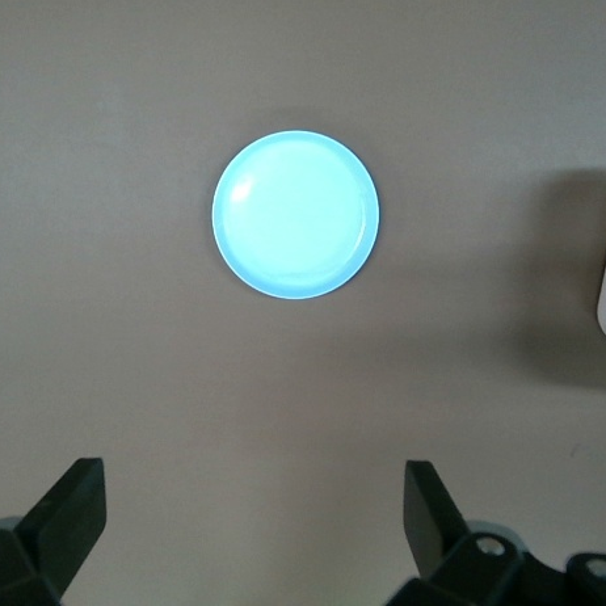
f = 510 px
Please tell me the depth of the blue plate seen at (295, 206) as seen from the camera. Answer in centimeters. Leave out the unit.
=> 57.7
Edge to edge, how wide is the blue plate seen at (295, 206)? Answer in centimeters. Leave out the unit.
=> 18.5
